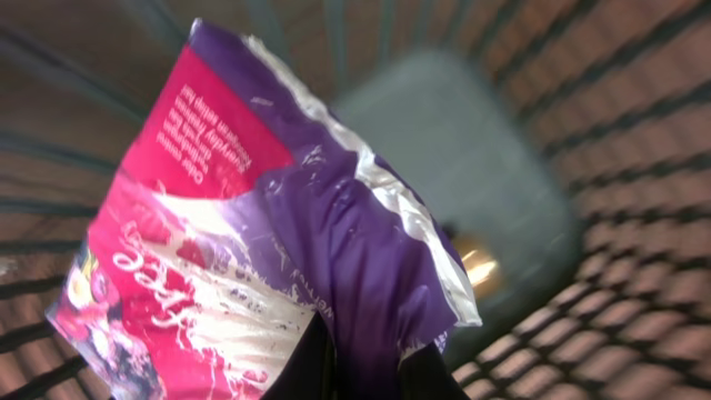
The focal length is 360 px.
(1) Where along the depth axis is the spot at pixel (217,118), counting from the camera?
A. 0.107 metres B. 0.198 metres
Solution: A. 0.107 metres
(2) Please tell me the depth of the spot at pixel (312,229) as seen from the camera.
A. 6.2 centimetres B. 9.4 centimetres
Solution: B. 9.4 centimetres
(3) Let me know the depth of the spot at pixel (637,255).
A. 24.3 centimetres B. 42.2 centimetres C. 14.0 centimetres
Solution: A. 24.3 centimetres
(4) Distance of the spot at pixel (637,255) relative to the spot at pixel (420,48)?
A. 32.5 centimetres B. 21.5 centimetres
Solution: B. 21.5 centimetres
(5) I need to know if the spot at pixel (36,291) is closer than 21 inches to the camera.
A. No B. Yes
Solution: B. Yes
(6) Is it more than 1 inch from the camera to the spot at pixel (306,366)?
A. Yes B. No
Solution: A. Yes
